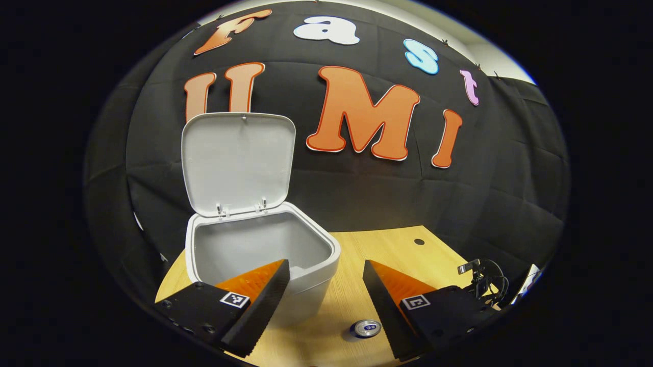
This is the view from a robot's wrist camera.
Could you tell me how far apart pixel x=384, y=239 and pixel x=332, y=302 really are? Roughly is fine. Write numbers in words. Four hundred twenty-five millimetres
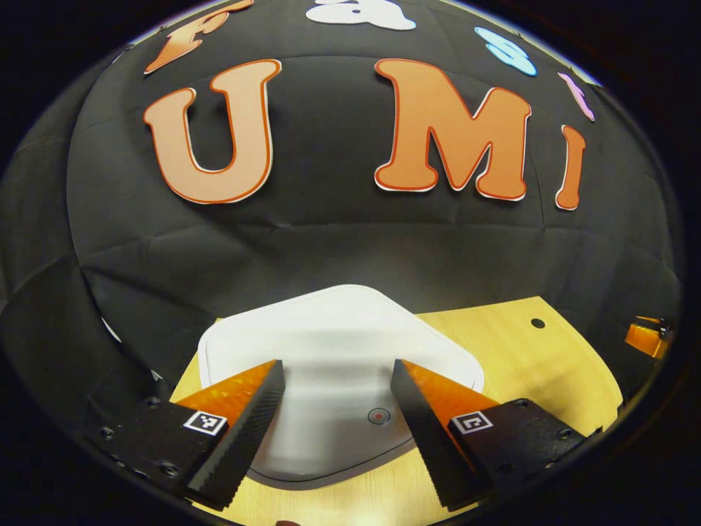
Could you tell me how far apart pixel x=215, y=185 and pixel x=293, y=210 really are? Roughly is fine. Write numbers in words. One hundred sixty-three millimetres
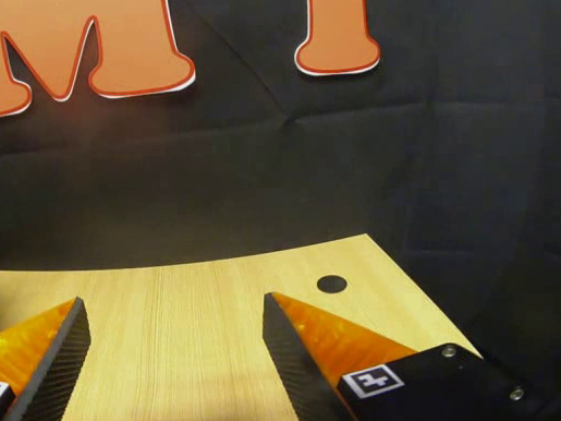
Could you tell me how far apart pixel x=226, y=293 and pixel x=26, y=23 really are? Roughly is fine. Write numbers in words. Five hundred ninety-eight millimetres
